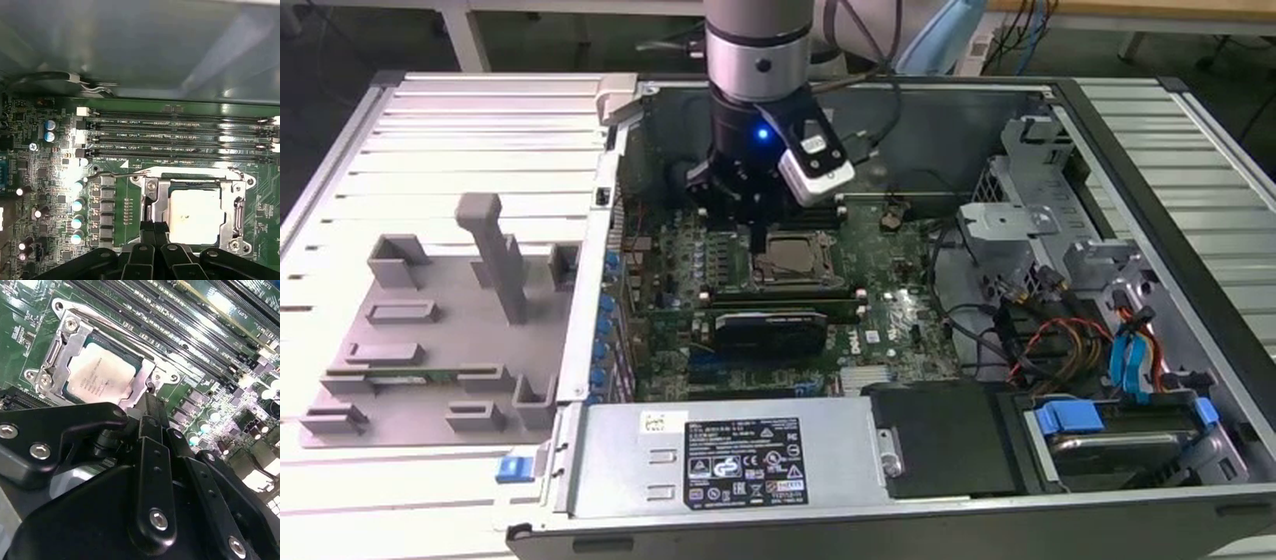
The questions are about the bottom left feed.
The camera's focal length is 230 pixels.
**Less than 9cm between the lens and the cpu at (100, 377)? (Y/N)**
N.

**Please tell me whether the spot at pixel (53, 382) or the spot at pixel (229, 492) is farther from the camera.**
The spot at pixel (53, 382).

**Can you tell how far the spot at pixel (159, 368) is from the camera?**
17.2cm.

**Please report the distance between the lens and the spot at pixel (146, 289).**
14.7cm.

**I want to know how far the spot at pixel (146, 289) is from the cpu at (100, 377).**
6.7cm.

